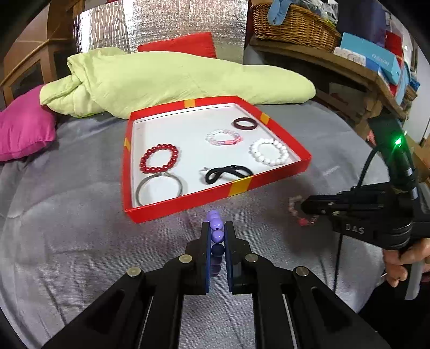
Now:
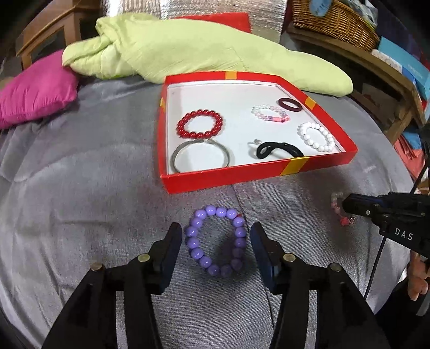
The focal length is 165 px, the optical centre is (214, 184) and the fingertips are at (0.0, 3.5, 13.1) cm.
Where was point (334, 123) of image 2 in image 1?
[287, 135]
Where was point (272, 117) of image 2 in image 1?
[224, 142]
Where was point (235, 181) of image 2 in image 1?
[187, 207]
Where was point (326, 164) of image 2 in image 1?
[276, 177]
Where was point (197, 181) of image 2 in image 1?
[156, 211]
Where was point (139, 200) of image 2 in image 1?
[112, 231]
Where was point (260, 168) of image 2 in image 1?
[208, 193]
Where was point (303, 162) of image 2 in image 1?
[248, 182]
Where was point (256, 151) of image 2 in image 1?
[205, 178]
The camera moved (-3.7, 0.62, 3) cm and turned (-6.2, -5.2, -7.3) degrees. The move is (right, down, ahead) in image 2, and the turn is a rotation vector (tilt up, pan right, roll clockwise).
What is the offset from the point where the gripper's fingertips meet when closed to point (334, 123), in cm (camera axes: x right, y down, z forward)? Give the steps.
Same point in image 1: (287, 135)
Lens distortion: too large to triangulate
Estimated depth ≈ 20.9 cm
Right of the camera ≈ 20.0 cm
Down from the camera ≈ -10.2 cm
From the fingertips = (right, down, depth) - fingertips = (20.0, -10.2, 20.9) - (0.0, 3.5, 13.1) = (20.0, -13.7, 7.8) cm
Would the fingertips close on that exact spot? no
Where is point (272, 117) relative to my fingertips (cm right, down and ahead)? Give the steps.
Same point in image 1: (224, 142)
Lens distortion: too large to triangulate
Estimated depth ≈ 22.5 cm
Right of the camera ≈ 8.7 cm
Down from the camera ≈ -10.0 cm
From the fingertips = (right, down, depth) - fingertips = (8.7, -10.0, 22.5) - (0.0, 3.5, 13.1) = (8.7, -13.5, 9.4) cm
Would the fingertips close on that exact spot? no
